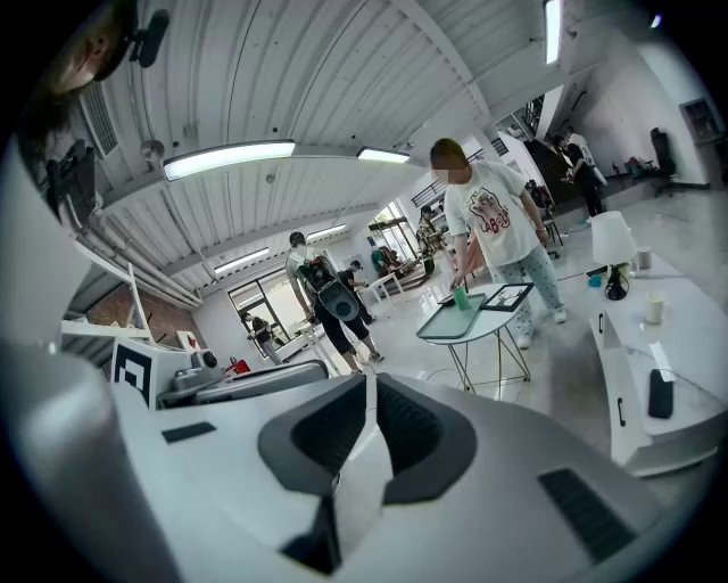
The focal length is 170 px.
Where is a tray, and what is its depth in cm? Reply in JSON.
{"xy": [451, 322], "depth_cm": 68.0}
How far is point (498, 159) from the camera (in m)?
2.390
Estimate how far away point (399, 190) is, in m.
4.402
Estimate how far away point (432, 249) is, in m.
2.871
